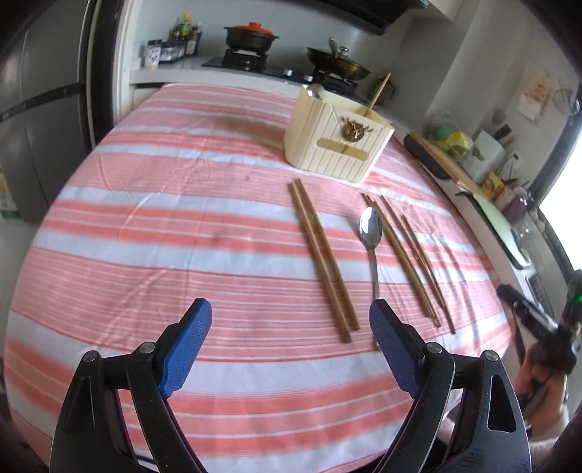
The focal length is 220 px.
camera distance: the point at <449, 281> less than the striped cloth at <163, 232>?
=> No.
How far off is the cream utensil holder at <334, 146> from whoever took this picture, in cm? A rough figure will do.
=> Roughly 33 centimeters.
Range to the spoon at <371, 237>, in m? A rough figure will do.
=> Roughly 0.29 meters.
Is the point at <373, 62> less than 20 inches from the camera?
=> No.
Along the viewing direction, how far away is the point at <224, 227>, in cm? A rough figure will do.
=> Roughly 24 centimeters.
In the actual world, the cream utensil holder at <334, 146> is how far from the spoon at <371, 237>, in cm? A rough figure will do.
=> Roughly 15 centimeters.
